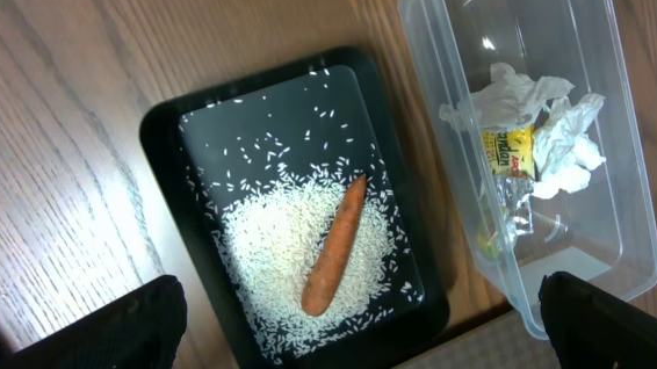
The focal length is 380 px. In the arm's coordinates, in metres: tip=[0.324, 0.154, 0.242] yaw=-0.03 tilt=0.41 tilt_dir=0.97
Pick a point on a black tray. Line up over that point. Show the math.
Black tray: pixel (216, 118)
Going straight down, the gripper lands at: (295, 167)
Gap right in the picture: about -0.065 m
Gap up in the picture: about 0.042 m
Picture right, in the arm's axes = (cos(yaw), sin(yaw)) = (cos(-0.03), sin(-0.03)) = (1.000, -0.030)
Picture up, in the arm's axes = (-sin(yaw), cos(yaw)) = (0.030, 1.000)
Move = gap right * picture right + gap up * picture up = -0.065 * (1.000, -0.030) + 0.042 * (0.030, 1.000) = (-0.064, 0.044) m
Target = tip + move = (0.324, 0.154) + (-0.064, 0.044) = (0.260, 0.198) m
Length of the move = sqrt((-0.064)^2 + 0.044^2) = 0.078 m
Lined up before moving (within 0.02 m)? 0.078 >= 0.02, so no
